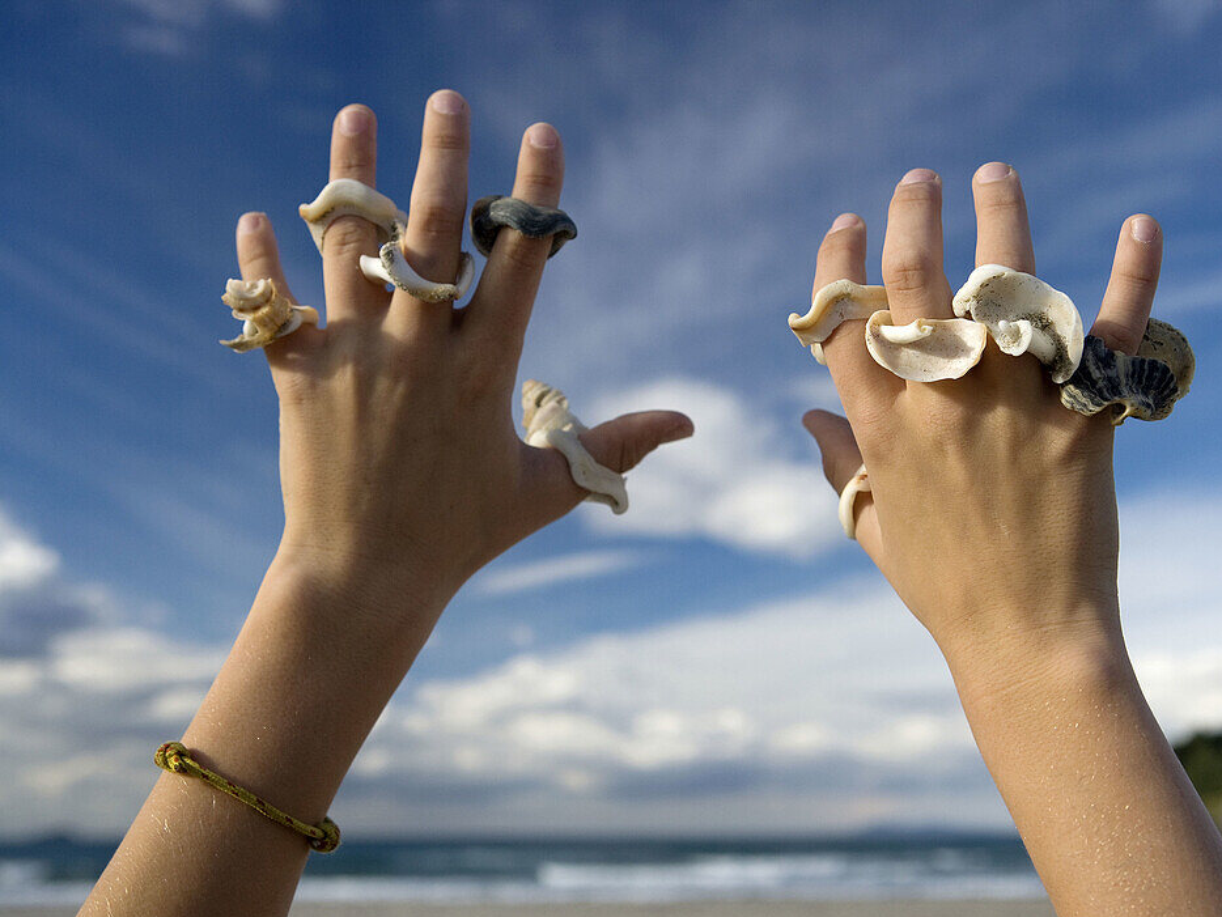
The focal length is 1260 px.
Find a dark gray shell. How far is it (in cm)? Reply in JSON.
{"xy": [1133, 376], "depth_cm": 39.1}
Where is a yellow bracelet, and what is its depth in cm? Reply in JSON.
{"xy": [247, 798], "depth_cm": 34.7}
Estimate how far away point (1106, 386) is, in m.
0.38
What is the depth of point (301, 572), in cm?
39.8
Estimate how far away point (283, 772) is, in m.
0.36
